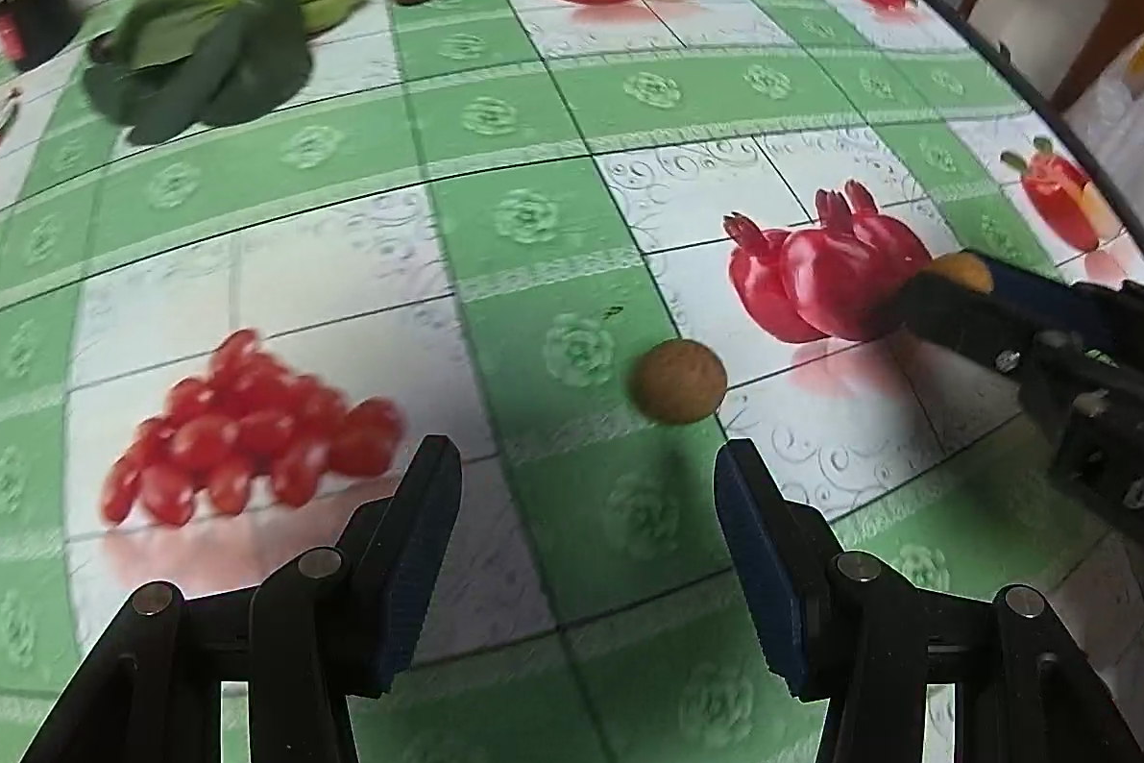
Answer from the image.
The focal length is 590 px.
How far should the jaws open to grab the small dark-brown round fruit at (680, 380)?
Close to 2.5 cm.
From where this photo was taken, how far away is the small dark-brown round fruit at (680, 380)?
14.8 cm, roughly.
